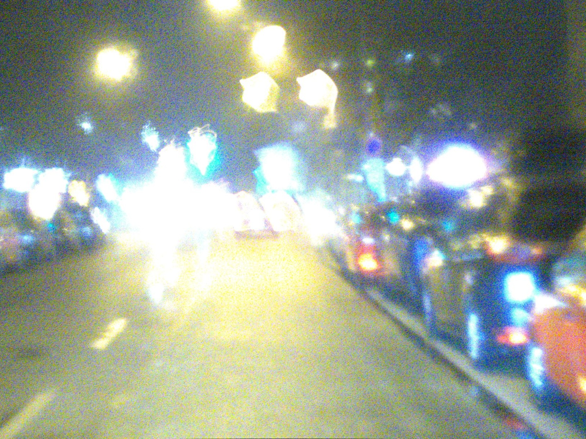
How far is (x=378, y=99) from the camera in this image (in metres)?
33.2

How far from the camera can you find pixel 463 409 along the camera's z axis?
925 cm

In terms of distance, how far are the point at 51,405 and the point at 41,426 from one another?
2.79ft

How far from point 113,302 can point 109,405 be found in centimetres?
830

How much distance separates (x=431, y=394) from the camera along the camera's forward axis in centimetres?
979

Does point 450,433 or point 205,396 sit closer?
point 450,433

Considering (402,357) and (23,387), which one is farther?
(402,357)

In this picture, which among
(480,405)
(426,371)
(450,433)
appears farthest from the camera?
(426,371)

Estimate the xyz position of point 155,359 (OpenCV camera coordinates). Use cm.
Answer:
(-131, 132, 1191)

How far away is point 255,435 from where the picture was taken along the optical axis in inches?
326

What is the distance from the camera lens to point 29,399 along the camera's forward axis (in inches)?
371

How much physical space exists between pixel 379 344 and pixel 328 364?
185cm

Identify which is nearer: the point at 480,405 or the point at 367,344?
the point at 480,405

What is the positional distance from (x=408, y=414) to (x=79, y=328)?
662 centimetres

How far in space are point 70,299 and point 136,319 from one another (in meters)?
3.29

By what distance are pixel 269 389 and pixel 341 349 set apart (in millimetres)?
3025

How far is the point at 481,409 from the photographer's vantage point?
9241mm

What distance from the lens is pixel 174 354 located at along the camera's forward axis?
486 inches

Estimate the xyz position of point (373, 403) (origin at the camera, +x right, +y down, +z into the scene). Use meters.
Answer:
(0.61, 1.39, 9.58)

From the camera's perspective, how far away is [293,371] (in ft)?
36.5

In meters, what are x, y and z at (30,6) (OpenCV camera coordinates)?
(-8.00, -6.48, 38.18)

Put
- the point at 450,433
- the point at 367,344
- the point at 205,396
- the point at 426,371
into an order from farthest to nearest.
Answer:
the point at 367,344 → the point at 426,371 → the point at 205,396 → the point at 450,433

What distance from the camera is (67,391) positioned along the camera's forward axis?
991cm
